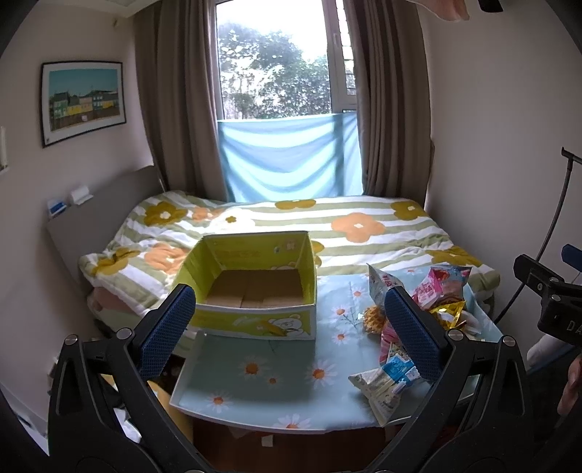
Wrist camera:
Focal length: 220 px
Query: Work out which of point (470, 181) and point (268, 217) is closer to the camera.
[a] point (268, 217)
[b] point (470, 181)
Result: [b] point (470, 181)
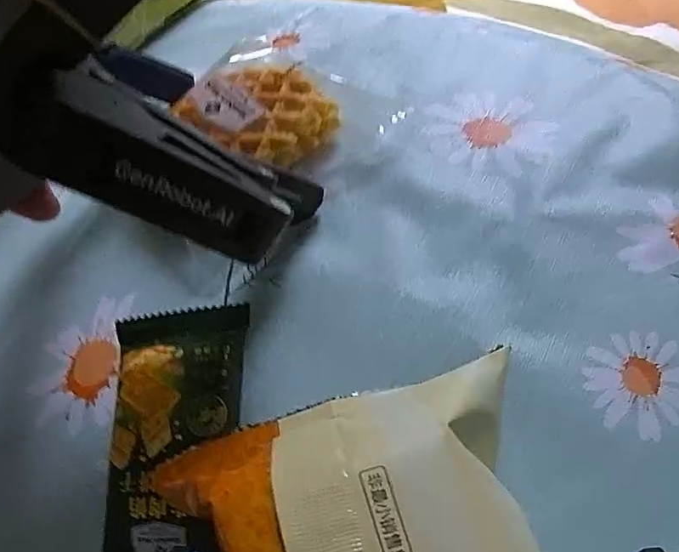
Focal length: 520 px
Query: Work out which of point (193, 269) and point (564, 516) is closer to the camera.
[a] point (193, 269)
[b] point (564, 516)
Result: [b] point (564, 516)
